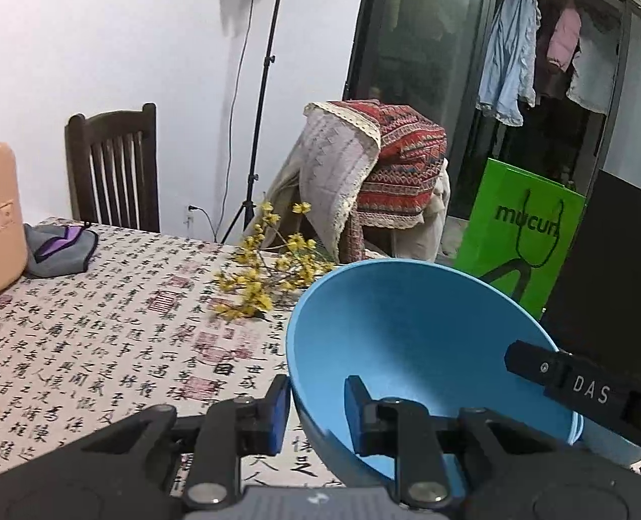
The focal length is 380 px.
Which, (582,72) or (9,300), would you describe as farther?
(582,72)

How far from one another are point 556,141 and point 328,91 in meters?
2.46

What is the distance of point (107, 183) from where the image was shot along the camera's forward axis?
93.3 centimetres

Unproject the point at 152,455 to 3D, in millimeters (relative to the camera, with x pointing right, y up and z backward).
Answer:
(-36, -41, -67)

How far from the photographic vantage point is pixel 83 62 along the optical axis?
2.334ft

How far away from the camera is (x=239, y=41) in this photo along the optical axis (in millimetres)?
1596

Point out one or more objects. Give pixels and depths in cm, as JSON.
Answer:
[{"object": "large blue bowl", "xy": [413, 349], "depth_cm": 23.0}, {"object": "grey-purple cloth", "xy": [60, 248], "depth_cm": 57.3}, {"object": "table", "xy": [70, 349], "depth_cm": 39.4}]

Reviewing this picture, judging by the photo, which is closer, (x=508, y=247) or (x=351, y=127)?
(x=508, y=247)

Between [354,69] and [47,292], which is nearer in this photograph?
[47,292]

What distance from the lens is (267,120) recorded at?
1.71 metres

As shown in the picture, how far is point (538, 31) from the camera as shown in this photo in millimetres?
2031

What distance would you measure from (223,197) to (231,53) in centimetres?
74.6

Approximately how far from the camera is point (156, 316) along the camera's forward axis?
49.5 cm

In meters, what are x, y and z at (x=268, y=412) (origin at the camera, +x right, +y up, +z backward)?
(-0.014, -0.042, -0.098)

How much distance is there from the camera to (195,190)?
1699mm

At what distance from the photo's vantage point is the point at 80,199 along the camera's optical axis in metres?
0.82

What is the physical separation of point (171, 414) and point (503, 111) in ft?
9.05

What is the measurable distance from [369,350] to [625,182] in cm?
58.0
